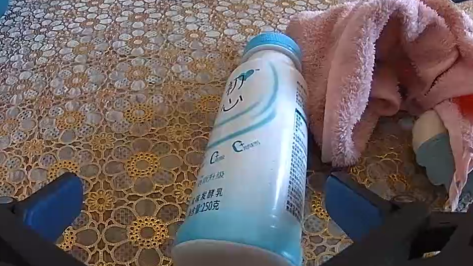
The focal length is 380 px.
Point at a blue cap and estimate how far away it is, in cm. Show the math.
Pixel: (279, 39)
Opposite edges: (248, 41), (299, 47)
Span in the image = √((299 - 248)² + (47 - 41)²) = 51 px
Real span ≈ 3.2 cm
Depth = focal length · real span / span in the image = 380 · 3.2 / 51 = 23.8 cm
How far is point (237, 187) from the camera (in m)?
0.143
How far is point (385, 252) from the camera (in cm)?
6.5
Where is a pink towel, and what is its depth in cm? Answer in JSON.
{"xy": [408, 51], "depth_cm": 22.3}
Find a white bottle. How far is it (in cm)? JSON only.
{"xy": [240, 230], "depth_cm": 12.6}
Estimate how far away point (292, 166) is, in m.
0.157
